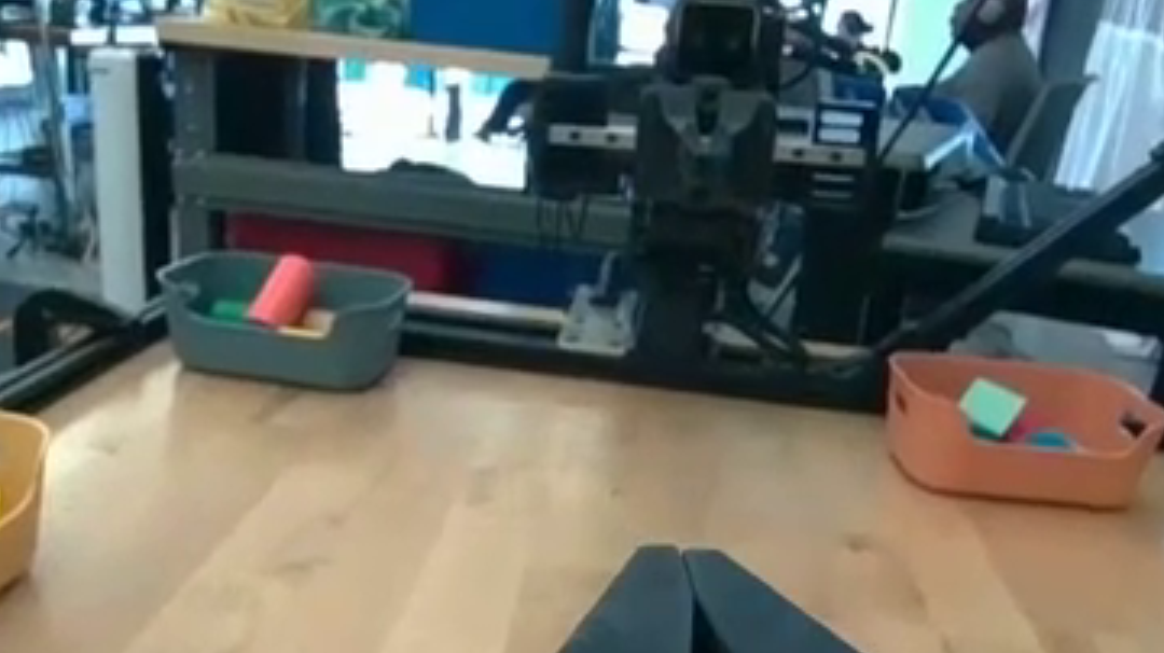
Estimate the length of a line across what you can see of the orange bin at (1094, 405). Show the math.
Physical size ≈ 15.2 cm
Edges: (891, 418), (1159, 444)
Apparent size = sqrt((1159 - 891)^2 + (444 - 418)^2) = 269 px
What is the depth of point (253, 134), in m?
2.53
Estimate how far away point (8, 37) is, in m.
3.82
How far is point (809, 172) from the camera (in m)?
0.58
